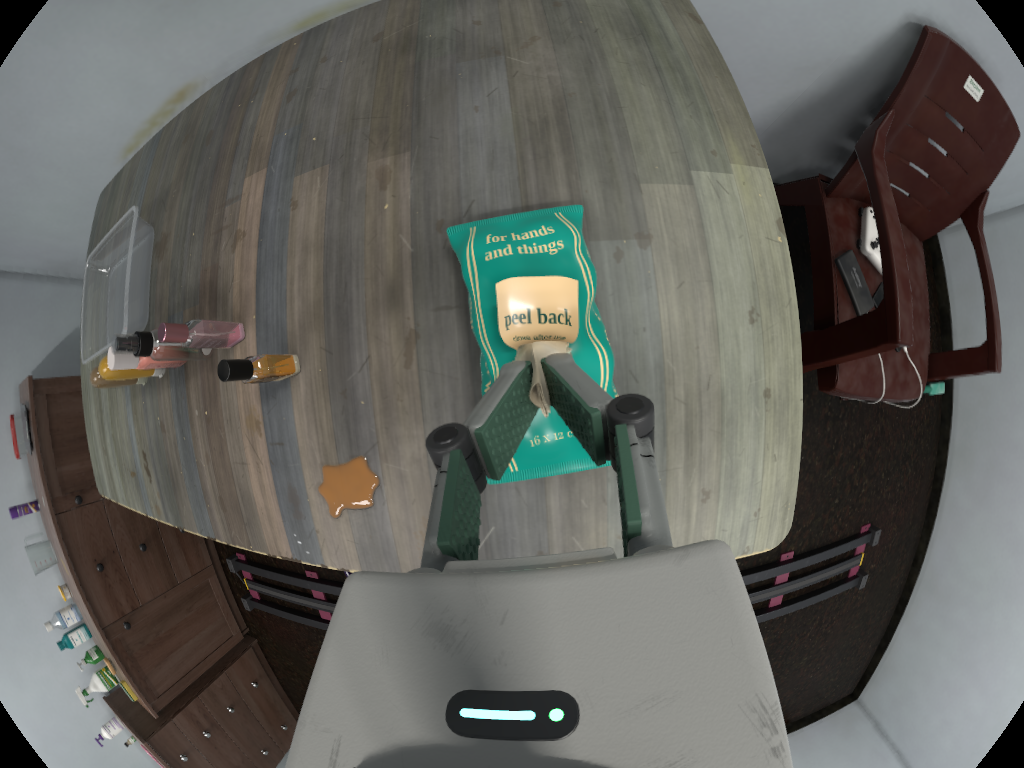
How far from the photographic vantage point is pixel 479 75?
26.3cm

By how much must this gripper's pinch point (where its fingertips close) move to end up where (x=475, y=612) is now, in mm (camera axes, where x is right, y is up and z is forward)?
(-19, -35, -106)

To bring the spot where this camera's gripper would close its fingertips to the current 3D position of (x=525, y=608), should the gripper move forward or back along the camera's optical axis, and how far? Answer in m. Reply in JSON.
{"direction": "back", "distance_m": 0.107}

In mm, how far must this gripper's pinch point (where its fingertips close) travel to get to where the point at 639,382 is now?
139

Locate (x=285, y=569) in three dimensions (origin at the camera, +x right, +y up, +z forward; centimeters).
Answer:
(-94.0, -77.0, 116.5)

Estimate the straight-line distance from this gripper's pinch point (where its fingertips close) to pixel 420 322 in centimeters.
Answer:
16.2

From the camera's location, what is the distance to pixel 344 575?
112.7 cm

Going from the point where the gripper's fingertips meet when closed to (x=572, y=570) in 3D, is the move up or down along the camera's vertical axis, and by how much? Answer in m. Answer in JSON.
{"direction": "down", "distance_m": 0.029}

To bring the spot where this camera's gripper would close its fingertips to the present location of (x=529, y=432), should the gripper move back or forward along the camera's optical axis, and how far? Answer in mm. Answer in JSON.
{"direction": "forward", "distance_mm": 63}

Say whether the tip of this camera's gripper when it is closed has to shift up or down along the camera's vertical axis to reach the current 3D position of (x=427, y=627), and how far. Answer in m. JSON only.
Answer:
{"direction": "down", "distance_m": 0.038}

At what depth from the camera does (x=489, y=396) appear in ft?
0.455

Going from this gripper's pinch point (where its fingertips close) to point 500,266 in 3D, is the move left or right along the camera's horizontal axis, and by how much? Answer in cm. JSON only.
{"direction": "left", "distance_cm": 2.0}

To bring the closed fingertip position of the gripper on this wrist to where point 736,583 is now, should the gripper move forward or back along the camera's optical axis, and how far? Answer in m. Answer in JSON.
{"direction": "back", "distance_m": 0.114}

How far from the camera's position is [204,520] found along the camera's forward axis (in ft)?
1.103

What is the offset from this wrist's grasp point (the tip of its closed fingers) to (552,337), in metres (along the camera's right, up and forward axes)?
(0.010, 0.029, 0.043)

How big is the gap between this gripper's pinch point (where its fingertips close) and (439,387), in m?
0.146

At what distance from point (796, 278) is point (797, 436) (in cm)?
99.5

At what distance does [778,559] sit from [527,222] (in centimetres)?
139.1

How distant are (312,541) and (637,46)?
0.615 meters

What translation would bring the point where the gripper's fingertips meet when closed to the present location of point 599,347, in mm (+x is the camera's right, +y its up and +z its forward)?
(40, 25, 58)
